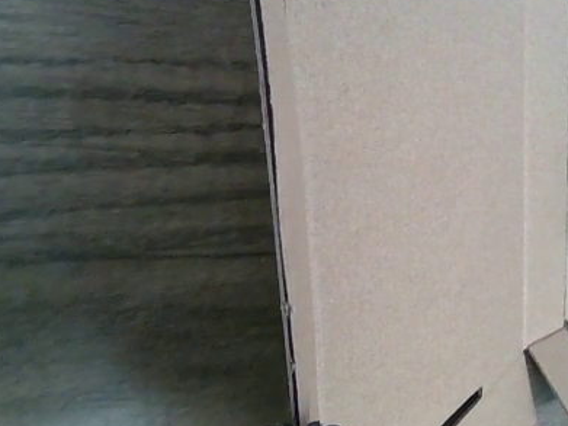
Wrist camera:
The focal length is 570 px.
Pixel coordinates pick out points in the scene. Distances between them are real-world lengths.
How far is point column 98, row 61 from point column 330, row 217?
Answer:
The real-world distance between point column 98, row 61 and point column 330, row 217 is approximately 3.2 in.
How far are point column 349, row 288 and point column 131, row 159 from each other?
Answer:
The distance from point column 349, row 288 to point column 131, row 159 is 2.8 in.
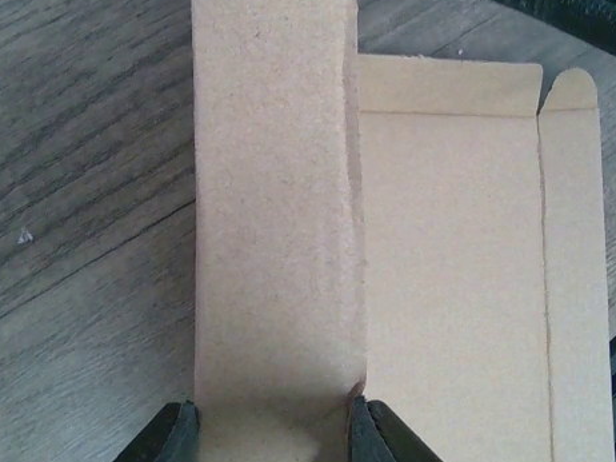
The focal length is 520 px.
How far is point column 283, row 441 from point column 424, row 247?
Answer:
The real-world distance between point column 283, row 441 and point column 424, row 247 is approximately 6.6 in.
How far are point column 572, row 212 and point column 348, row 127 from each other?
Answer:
The distance from point column 572, row 212 to point column 348, row 127 is 8.7 in.
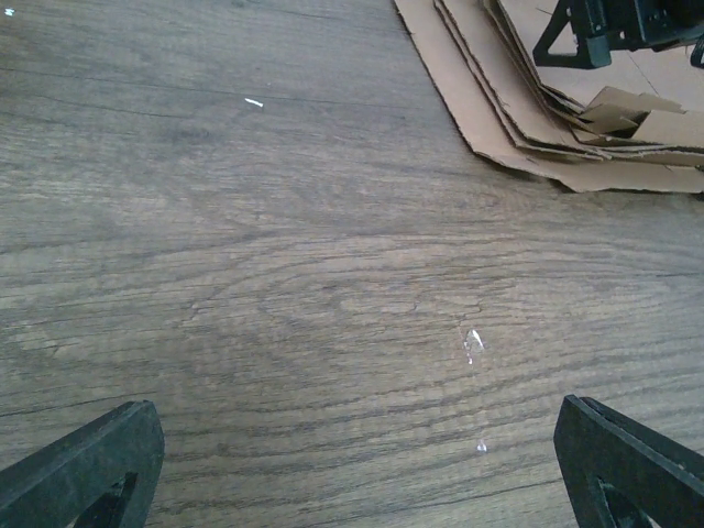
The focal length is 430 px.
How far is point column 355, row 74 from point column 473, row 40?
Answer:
The real-world distance between point column 355, row 74 and point column 473, row 40 is approximately 6.5 in.
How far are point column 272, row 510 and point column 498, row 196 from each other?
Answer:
The distance from point column 272, row 510 to point column 498, row 196 is 10.7 in.
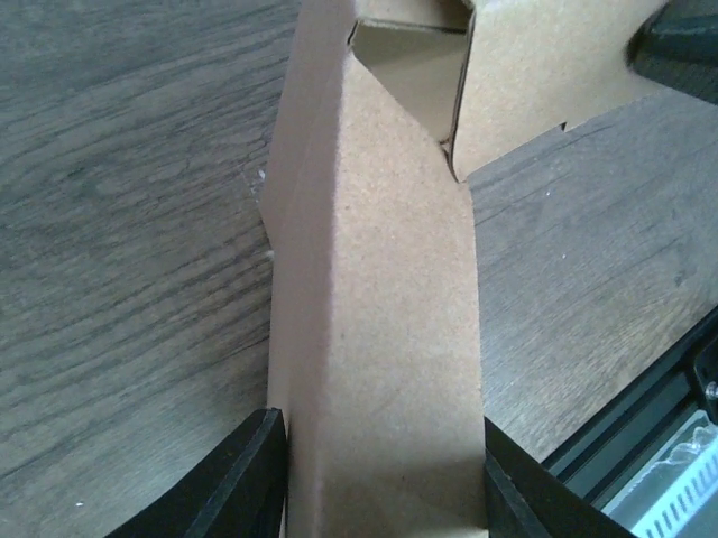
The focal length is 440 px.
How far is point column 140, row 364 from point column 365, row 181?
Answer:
The real-world distance between point column 140, row 364 and point column 365, row 181 is approximately 7.8 in.
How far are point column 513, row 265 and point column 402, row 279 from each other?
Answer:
The distance from point column 513, row 265 to point column 402, row 279 is 10.3 in.
